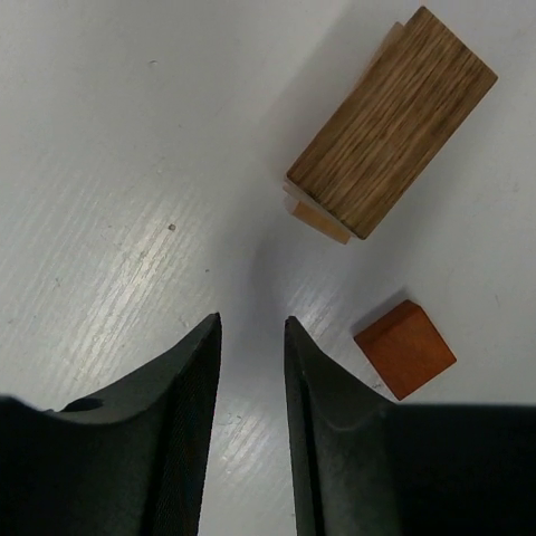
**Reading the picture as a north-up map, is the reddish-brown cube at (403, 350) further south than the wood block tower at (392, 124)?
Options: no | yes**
yes

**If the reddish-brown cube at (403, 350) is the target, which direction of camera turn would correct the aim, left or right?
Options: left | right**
right

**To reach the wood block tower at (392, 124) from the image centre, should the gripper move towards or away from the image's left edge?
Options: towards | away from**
away from

